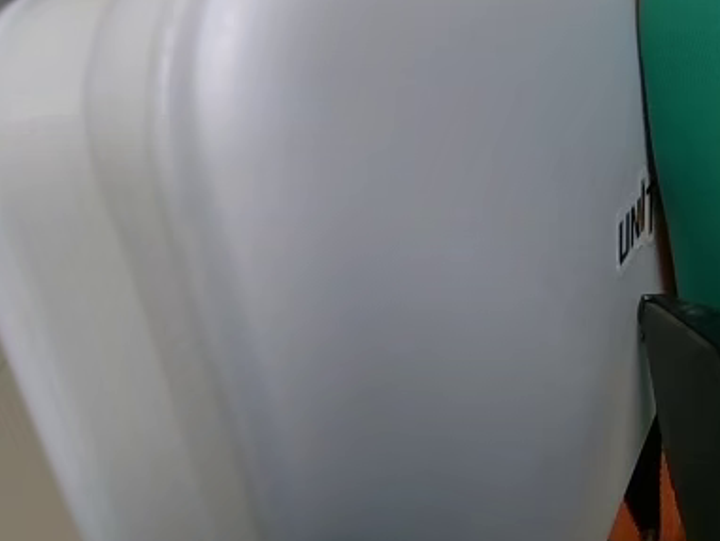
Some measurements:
### Tell me if the white pencil case at pixel (415, 262) is nearer to the camera than 0.1 m. (yes/no)
yes

### Distance from the white pencil case at pixel (415, 262) to pixel (317, 0) in metres? Round it.
0.03 m

### How far off is pixel (451, 295) from whoever took this picture in metres? Round it.
0.08 m

### camera to pixel (249, 485) distance pls
(Unit: metres) Round it.
0.07 m

### Checking: how far is pixel (300, 129) from pixel (589, 328) in metres? Round it.
0.07 m

### Find the real distance, not the image one, between pixel (451, 295) and pixel (249, 485). (Unit: metres) Round it.
0.03 m

### Depth-wise, pixel (589, 328) or pixel (127, 272): which comes first?
pixel (127, 272)

